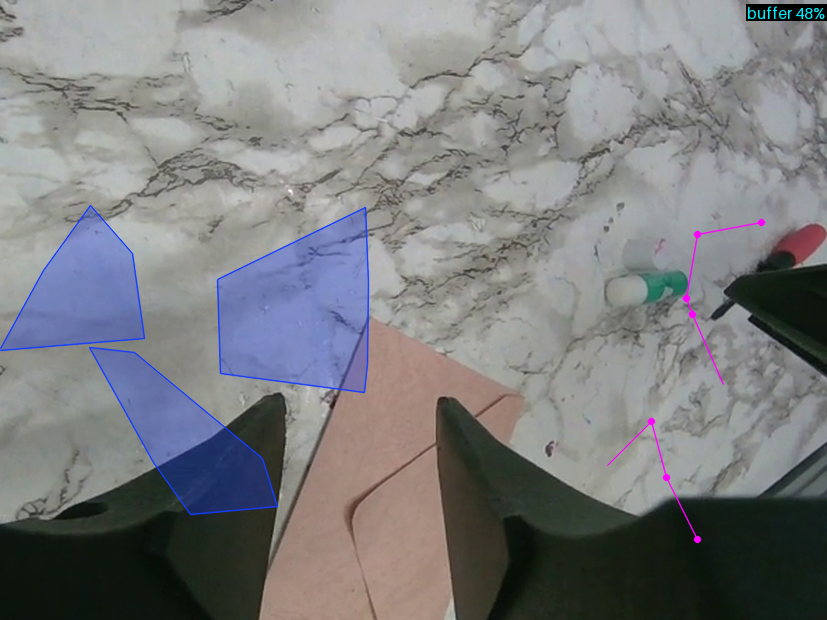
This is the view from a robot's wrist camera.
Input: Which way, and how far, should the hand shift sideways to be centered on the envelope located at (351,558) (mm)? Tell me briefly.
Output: About 9 millimetres left.
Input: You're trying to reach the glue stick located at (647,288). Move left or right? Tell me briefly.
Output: Right for the glue stick located at (647,288).
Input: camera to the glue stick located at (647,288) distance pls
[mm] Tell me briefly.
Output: Somewhere near 330 millimetres.
